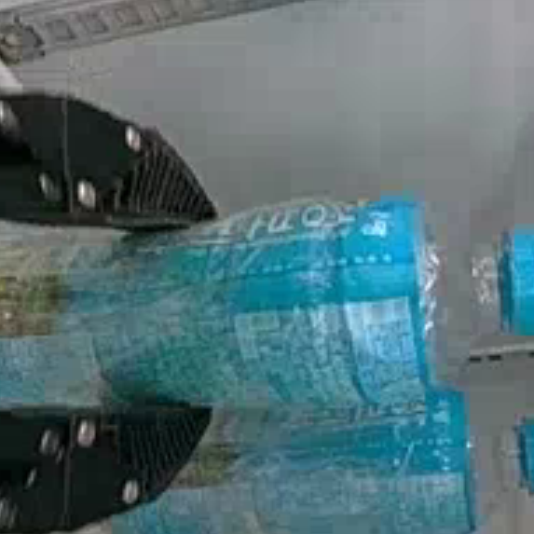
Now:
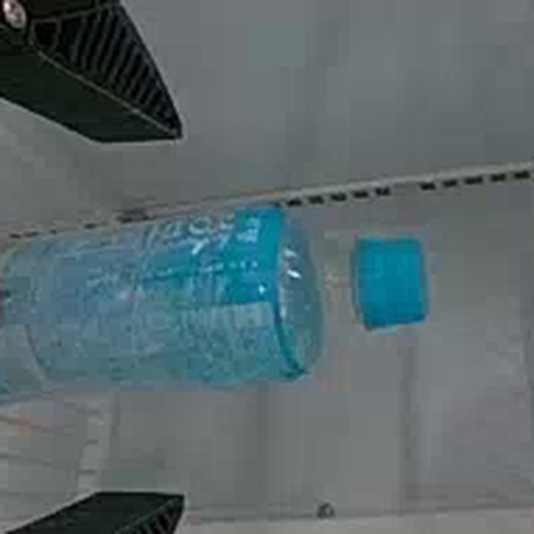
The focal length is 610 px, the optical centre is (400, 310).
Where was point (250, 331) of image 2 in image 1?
[443, 497]
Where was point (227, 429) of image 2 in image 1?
out of view
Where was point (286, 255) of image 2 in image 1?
[469, 432]
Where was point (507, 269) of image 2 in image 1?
out of view
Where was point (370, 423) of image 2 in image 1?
out of view
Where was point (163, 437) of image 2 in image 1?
out of view
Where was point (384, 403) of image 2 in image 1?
out of view
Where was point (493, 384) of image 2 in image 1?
out of view
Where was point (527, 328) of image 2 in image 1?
out of view
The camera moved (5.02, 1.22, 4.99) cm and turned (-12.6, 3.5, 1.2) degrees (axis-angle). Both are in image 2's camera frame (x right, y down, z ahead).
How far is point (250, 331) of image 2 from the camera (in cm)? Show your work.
Same point in image 1: (443, 497)
Lens distortion: small
Without the rotation = (443, 497) rotated by (12.6, -3.5, -1.2) degrees = (407, 357)
Shift in x = 407 - 250 = 157 px
Pixels from centre = 407 - 400 = 7 px
Depth = (focal length * move right - pixels from centre * move ahead) / shift = (610 * 5.02 - 7 * 4.99) / 157 = (3062.2 - 34.93) / 157 = 3027.27 / 157 = 19.3 cm
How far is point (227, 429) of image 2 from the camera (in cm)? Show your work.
Same point in image 1: out of view, so can't triangulate
Depth by eye ~ 37.4 cm
